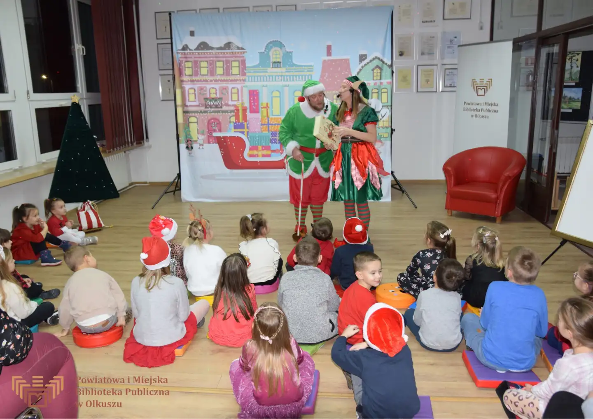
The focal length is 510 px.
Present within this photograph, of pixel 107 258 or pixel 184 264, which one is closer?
pixel 184 264

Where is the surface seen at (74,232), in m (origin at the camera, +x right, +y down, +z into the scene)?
(-2.24, 0.23, 5.19)

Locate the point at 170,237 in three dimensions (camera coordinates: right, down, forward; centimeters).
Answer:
(-85, 19, 347)

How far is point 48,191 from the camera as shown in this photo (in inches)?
240

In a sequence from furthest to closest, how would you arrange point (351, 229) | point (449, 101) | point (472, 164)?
point (449, 101), point (472, 164), point (351, 229)

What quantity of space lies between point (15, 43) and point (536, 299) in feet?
18.2

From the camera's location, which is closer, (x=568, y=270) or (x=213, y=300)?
(x=213, y=300)

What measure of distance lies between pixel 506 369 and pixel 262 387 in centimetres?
134

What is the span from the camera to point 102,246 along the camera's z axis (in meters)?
5.20

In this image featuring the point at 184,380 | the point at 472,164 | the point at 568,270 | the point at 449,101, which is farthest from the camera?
the point at 449,101

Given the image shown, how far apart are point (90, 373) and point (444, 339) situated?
2002mm

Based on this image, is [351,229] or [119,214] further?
[119,214]

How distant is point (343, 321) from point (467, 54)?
502 centimetres

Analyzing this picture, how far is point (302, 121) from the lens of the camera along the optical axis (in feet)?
16.0

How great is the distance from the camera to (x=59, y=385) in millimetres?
1897

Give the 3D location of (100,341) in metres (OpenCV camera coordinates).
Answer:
(-1.21, 0.81, 3.16)

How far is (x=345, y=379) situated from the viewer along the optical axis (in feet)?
8.98

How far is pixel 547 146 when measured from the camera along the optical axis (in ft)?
18.2

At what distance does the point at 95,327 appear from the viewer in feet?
10.3

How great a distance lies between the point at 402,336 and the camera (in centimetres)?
208

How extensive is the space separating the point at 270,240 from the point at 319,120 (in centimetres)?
122

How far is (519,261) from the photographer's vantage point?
2578 millimetres

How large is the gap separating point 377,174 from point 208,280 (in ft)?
6.25
